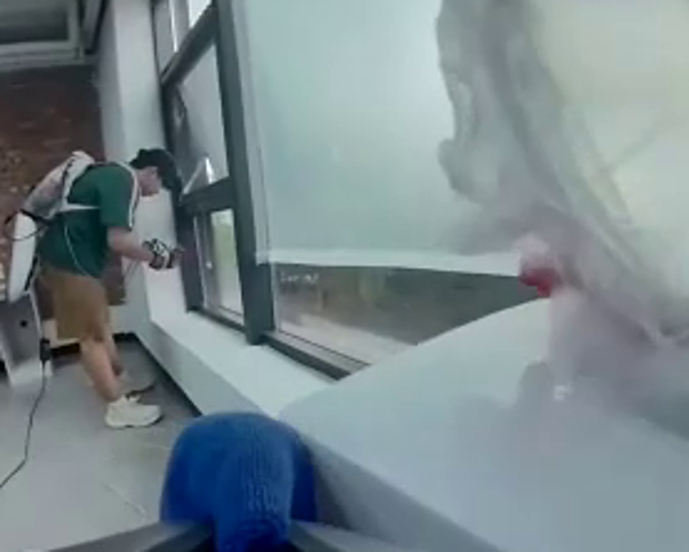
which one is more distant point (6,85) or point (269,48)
point (6,85)
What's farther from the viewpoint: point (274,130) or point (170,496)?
Point (274,130), it's more distant.
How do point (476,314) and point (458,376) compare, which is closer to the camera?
It looks like point (458,376) is nearer.
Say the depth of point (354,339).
Close to 1.34 meters.
